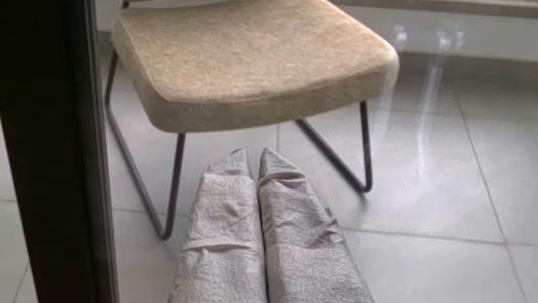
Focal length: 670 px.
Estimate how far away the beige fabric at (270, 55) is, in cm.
166.3
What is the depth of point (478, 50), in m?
2.226
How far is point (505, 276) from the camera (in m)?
1.634
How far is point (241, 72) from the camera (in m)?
1.559
